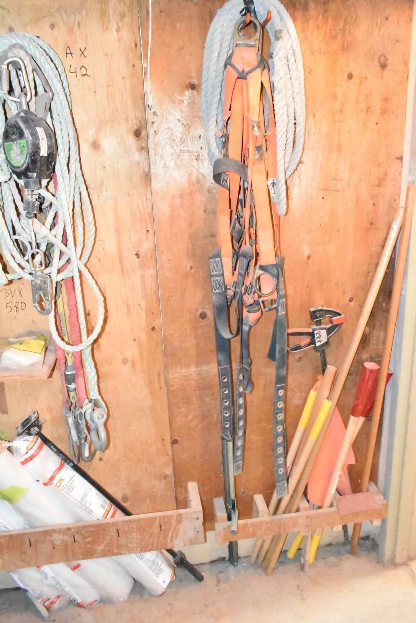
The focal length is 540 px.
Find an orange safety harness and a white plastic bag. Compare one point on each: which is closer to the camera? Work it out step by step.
Orange safety harness: at (246, 251), depth ~ 153.8 cm
White plastic bag: at (91, 505), depth ~ 173.2 cm
Depths: 153.8 < 173.2
Answer: orange safety harness
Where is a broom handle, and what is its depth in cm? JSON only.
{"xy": [341, 374], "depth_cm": 180.4}
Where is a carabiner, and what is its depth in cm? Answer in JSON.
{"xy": [71, 434], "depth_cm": 165.1}
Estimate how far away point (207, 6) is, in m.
1.50
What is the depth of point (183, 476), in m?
1.88
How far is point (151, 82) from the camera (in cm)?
152.4
